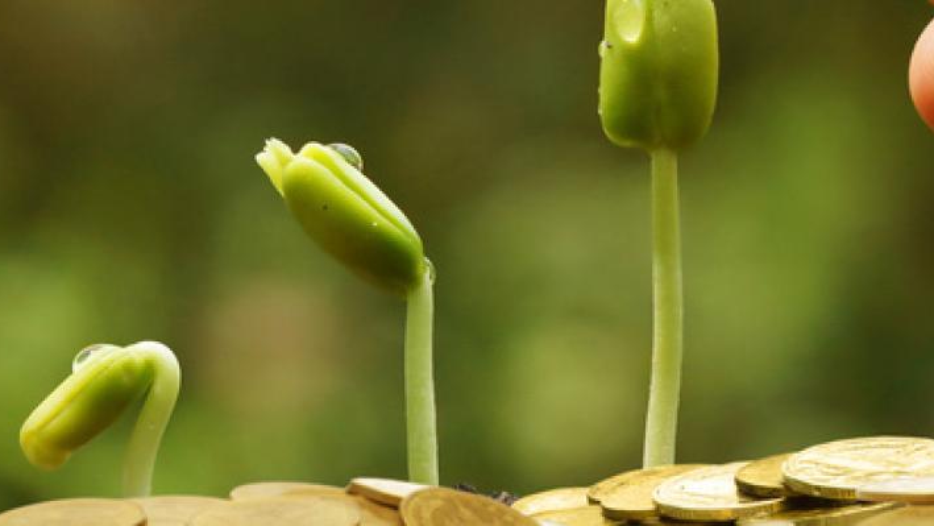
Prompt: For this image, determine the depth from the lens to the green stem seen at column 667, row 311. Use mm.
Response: 306

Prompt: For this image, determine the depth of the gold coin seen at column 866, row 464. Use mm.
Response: 256

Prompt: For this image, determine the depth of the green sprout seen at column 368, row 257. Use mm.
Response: 273

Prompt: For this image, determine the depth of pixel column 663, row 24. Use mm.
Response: 281

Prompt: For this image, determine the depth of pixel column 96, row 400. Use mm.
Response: 276

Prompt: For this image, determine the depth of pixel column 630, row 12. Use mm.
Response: 283

